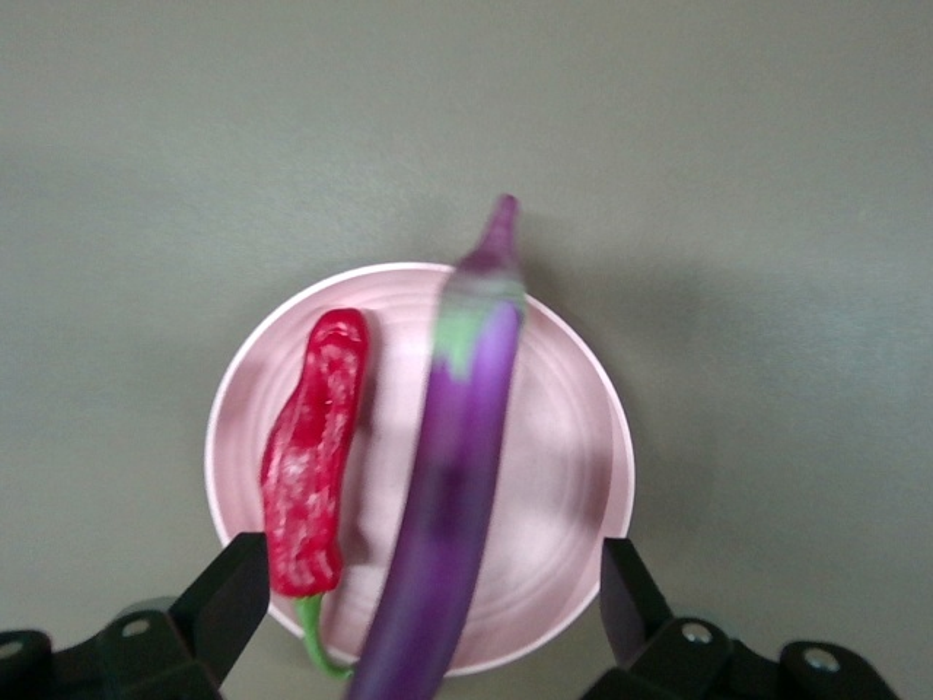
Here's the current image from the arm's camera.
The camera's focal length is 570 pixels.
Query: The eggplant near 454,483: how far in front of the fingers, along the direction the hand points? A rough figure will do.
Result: 6 cm
